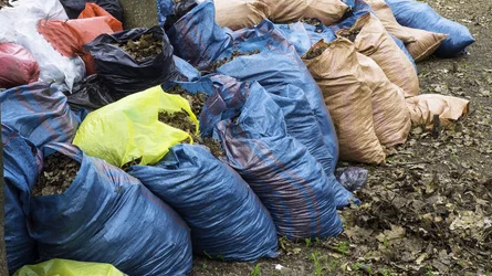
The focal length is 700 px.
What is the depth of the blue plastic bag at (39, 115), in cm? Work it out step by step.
Edge pixels: (0, 117), (78, 117)
Real size ~ 34.8 cm
Size in the image = 78 - 0 = 78 px
Distance = focal length * real size / size in the image = 700 * 34.8 / 78 = 312.3 cm
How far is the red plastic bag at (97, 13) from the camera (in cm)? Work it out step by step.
Edge pixels: (79, 13), (123, 29)
Real size ~ 28.3 cm
Size in the image = sqrt((123 - 79)**2 + (29 - 13)**2) = 47 px
Distance = focal length * real size / size in the image = 700 * 28.3 / 47 = 421.5 cm
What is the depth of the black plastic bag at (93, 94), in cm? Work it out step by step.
Edge pixels: (72, 107), (105, 85)
Real size ~ 21.0 cm
Size in the image = sqrt((105 - 72)**2 + (107 - 85)**2) = 40 px
Distance = focal length * real size / size in the image = 700 * 21.0 / 40 = 367.5 cm
